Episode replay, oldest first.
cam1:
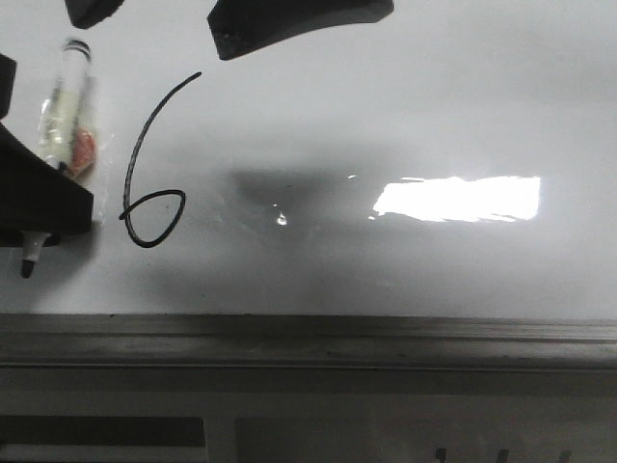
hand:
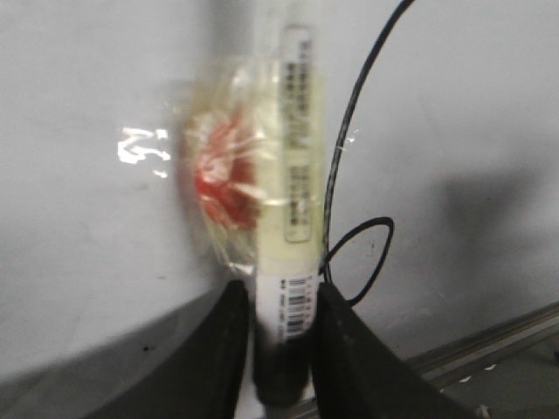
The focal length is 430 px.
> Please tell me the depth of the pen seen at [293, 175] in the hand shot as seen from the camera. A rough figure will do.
4 inches
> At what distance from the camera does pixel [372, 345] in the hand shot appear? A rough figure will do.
3 inches
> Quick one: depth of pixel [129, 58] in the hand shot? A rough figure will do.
4 inches
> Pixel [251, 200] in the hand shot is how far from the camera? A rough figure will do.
4 inches
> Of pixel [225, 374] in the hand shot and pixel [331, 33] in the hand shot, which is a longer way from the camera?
pixel [331, 33] in the hand shot
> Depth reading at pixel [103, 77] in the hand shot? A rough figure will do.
4 inches
